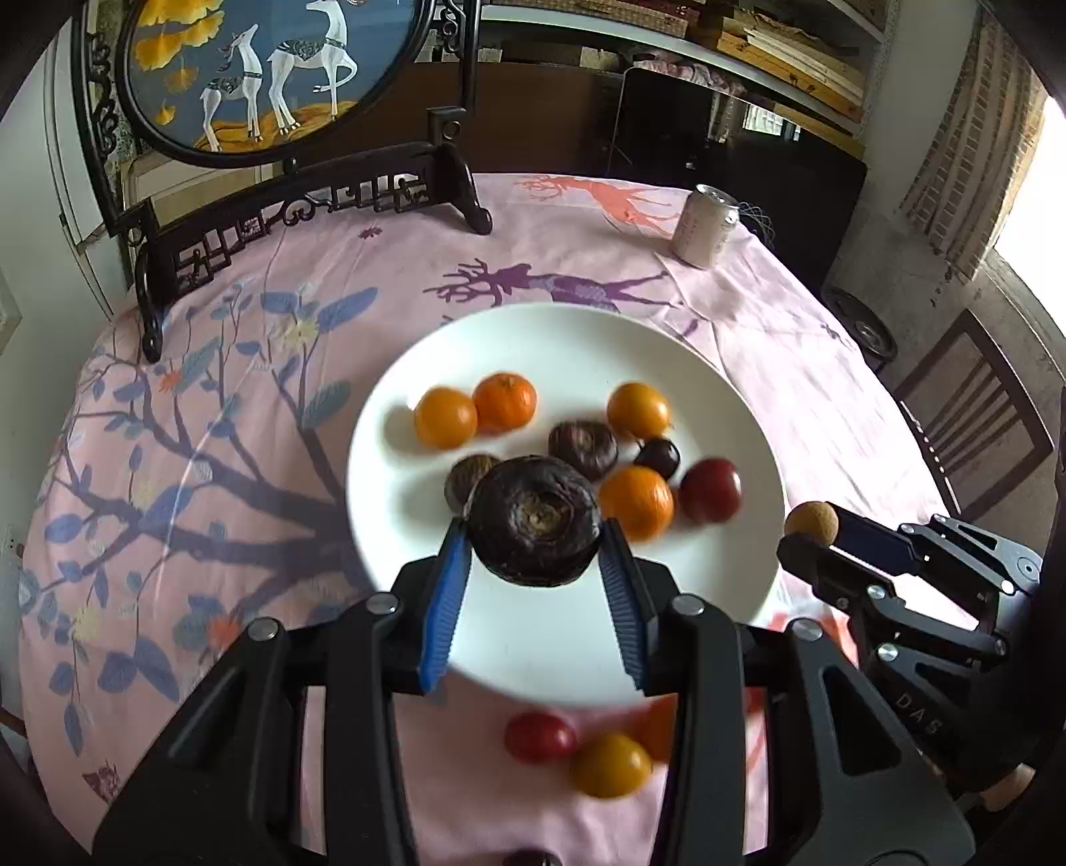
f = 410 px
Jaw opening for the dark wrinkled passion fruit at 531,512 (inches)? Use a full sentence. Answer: A gripper closing on the dark wrinkled passion fruit at 531,512 needs an opening of about 1.5 inches.
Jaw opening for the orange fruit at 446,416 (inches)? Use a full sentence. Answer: A gripper closing on the orange fruit at 446,416 needs an opening of about 1.4 inches.
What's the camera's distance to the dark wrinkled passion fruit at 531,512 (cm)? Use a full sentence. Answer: Measured from the camera, the dark wrinkled passion fruit at 531,512 is 11.5 centimeters away.
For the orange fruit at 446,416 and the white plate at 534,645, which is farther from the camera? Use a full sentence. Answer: In this photo, of the orange fruit at 446,416 and the white plate at 534,645, the more distant one is the orange fruit.
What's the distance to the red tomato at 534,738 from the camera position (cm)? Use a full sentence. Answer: Looking through the camera, the red tomato at 534,738 is about 13.9 centimeters away.
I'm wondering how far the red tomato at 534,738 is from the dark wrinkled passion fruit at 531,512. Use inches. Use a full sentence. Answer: The distance of the dark wrinkled passion fruit at 531,512 from the red tomato at 534,738 is about 4.5 inches.
